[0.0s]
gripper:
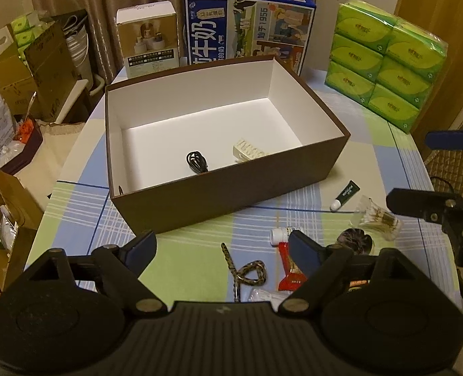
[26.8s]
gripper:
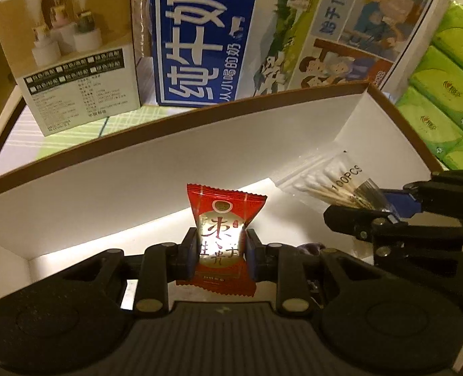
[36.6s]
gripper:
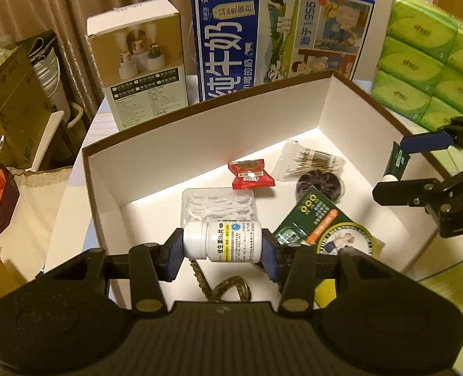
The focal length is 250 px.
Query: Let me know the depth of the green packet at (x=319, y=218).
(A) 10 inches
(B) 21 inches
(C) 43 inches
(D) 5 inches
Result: A
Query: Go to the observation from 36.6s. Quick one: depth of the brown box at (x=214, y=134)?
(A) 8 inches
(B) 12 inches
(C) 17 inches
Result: B
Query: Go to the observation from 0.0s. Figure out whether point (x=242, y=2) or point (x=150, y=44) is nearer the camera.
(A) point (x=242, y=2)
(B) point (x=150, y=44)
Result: A
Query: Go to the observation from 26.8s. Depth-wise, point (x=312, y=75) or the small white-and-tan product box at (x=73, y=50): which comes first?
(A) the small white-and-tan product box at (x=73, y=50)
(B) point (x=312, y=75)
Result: A
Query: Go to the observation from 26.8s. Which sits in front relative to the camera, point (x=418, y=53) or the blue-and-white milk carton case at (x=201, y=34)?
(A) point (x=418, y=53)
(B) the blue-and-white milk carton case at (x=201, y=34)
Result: B
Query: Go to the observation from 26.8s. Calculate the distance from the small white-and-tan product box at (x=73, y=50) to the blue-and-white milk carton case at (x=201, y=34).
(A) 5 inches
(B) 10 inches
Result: A
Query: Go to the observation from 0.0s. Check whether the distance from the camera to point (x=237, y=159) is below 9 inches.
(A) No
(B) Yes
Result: A
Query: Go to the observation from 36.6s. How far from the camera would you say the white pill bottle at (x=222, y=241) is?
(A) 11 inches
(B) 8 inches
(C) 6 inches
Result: C
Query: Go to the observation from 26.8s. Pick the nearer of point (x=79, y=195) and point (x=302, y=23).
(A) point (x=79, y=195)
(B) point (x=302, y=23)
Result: A
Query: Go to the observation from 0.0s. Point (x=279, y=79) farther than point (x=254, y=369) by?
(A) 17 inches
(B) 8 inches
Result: A
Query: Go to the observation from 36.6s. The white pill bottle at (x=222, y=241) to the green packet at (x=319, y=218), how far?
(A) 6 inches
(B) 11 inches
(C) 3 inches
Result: A
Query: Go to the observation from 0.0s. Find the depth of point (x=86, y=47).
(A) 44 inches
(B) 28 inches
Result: A
